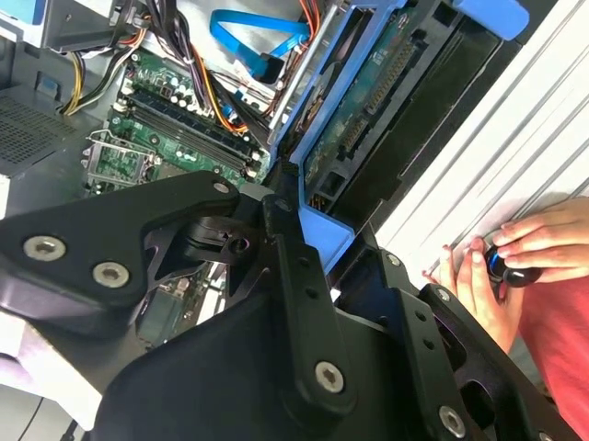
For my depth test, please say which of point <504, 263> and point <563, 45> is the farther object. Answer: point <504, 263>
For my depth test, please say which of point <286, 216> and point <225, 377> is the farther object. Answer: point <286, 216>
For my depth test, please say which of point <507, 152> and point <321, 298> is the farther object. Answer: point <507, 152>
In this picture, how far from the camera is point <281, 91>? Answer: about 31.9 cm
